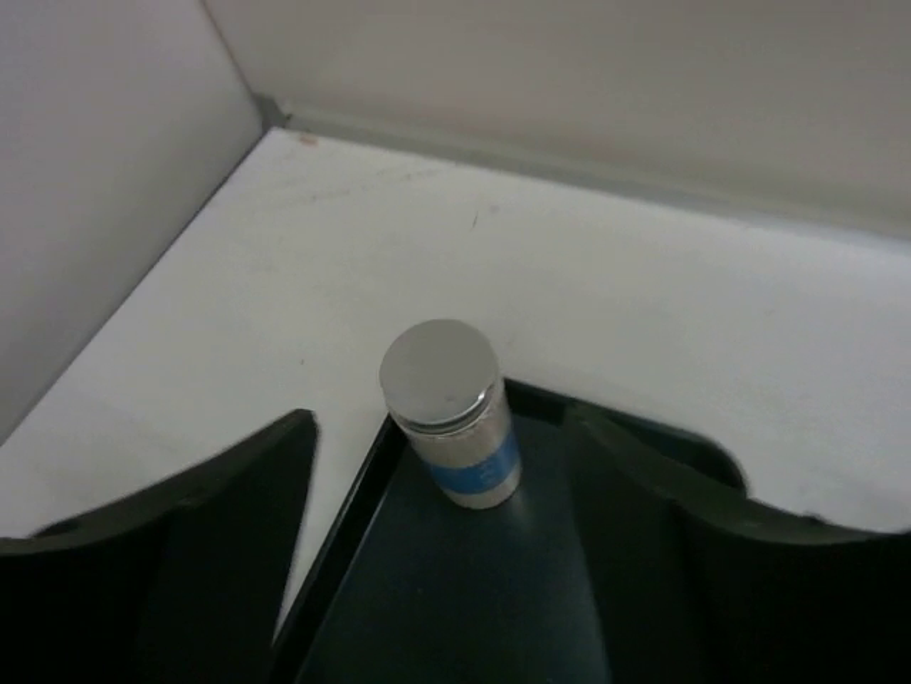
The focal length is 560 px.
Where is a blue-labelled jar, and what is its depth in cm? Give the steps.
Position in the image: (441, 381)
Opposite edges: (403, 431), (506, 399)
Span in the image = √((506 - 403)² + (431 - 399)²) = 108 px
Actual span ≈ 5.5 cm
Distance = focal length × actual span / span in the image = 560 × 5.5 / 108 = 28.5 cm
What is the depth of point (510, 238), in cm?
49.6
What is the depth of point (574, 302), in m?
0.45
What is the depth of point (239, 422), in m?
0.45
